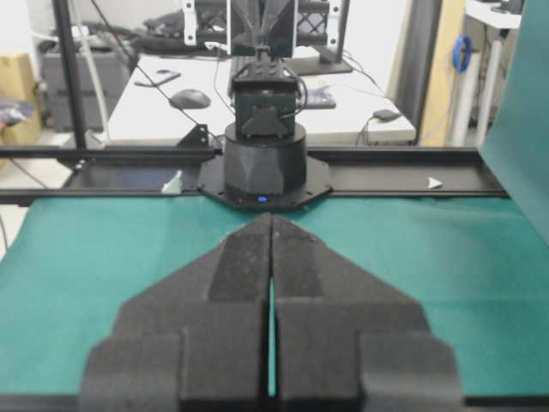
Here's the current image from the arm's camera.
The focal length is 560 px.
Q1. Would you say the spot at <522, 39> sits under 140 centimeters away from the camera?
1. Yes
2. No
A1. 1

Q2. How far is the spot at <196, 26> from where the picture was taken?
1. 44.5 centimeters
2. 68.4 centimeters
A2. 2

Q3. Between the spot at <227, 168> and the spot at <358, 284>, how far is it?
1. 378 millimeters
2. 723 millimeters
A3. 2

